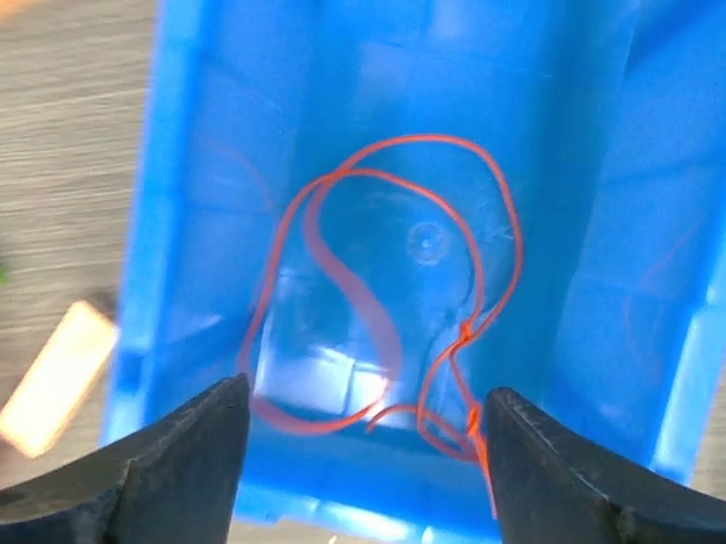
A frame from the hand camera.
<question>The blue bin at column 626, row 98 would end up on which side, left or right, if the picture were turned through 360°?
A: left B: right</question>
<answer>B</answer>
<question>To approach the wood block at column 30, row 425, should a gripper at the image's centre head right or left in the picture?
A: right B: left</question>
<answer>B</answer>
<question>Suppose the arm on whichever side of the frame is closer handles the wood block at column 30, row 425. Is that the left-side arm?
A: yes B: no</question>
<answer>A</answer>
